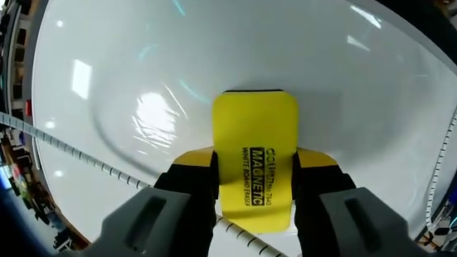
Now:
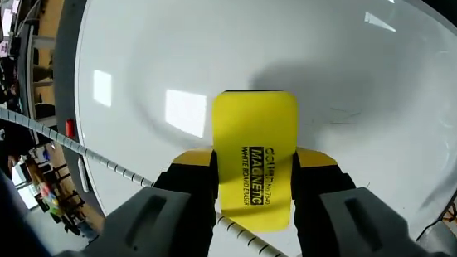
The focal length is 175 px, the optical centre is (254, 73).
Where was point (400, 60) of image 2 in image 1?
[311, 80]
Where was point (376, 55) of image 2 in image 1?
[263, 68]
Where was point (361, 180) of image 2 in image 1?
hidden
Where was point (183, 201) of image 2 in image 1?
on the gripper
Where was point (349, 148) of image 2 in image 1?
hidden
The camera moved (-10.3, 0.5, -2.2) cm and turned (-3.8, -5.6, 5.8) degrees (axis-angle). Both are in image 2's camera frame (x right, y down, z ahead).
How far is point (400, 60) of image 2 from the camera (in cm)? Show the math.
In image 1: (311, 80)
Lens distortion: too large to triangulate
Depth by eye ≈ 13.9 cm
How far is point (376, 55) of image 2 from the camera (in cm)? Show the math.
In image 1: (263, 68)
Lens distortion: too large to triangulate
Depth by eye ≈ 14.2 cm
